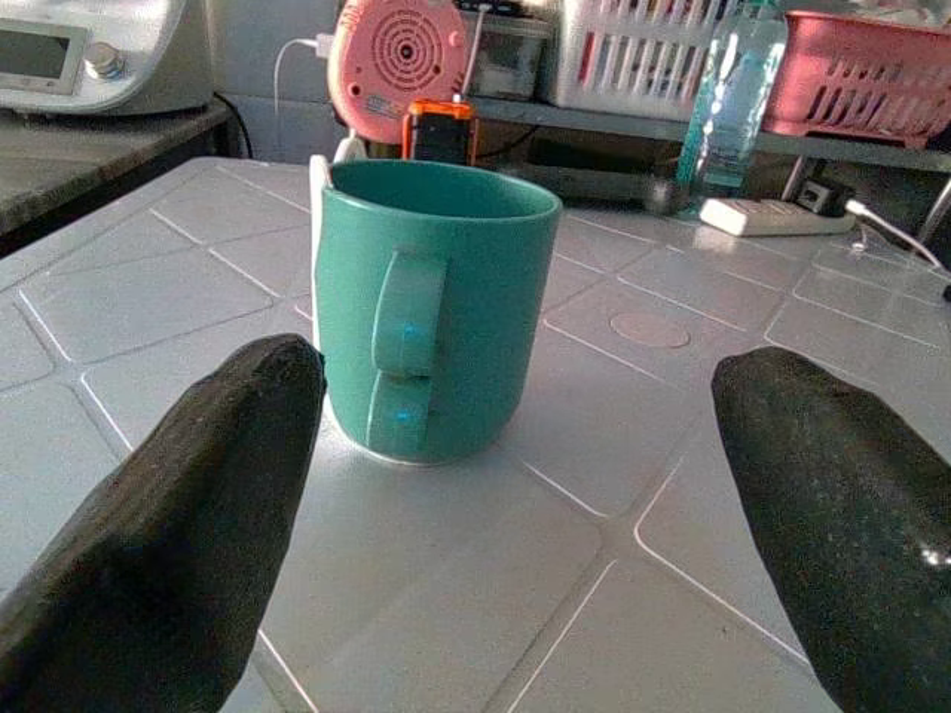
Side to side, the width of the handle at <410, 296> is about 0.016 m.
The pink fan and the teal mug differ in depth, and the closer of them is the teal mug.
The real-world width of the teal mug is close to 0.071 m.
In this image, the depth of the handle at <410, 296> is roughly 0.161 m.
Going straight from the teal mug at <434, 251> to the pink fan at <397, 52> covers 0.488 m.
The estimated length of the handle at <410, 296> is 0.057 m.
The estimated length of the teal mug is 0.115 m.
